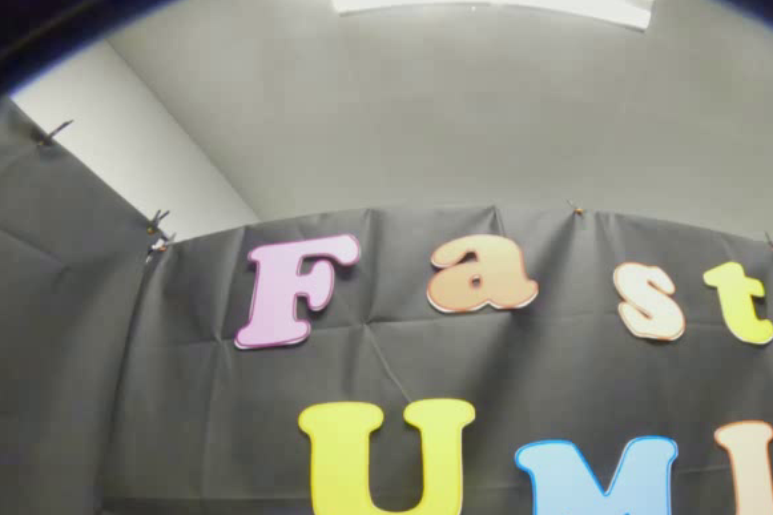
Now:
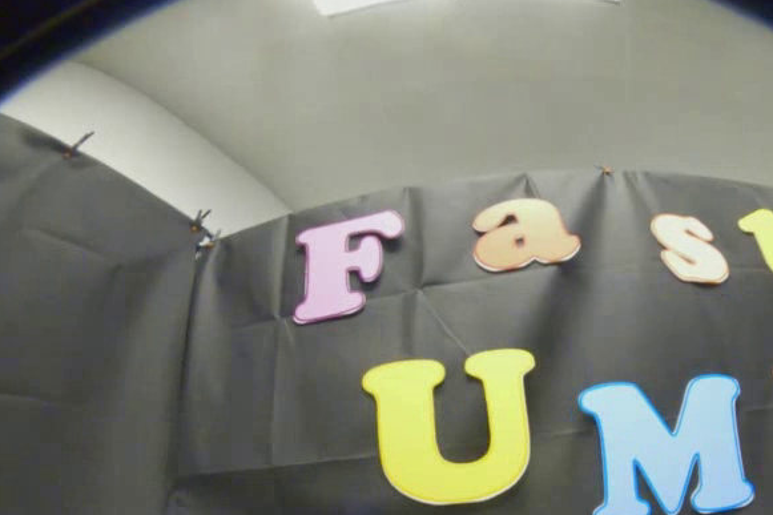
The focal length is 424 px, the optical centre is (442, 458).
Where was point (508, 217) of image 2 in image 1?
[469, 254]
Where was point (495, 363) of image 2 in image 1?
[435, 413]
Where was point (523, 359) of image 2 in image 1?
[463, 411]
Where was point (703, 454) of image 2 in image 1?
[633, 514]
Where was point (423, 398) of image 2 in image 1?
[359, 442]
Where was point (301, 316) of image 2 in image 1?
[243, 340]
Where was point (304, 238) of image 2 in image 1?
[256, 255]
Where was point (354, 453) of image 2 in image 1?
[286, 492]
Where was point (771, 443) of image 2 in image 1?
[702, 505]
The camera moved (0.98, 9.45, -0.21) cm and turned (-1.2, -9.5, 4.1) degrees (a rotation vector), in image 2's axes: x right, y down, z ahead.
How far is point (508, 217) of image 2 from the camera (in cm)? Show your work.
In image 1: (469, 254)
Lens distortion: too large to triangulate
Depth ≈ 92.1 cm
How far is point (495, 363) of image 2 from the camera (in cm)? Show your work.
In image 1: (435, 413)
Lens distortion: too large to triangulate
Depth ≈ 86.7 cm
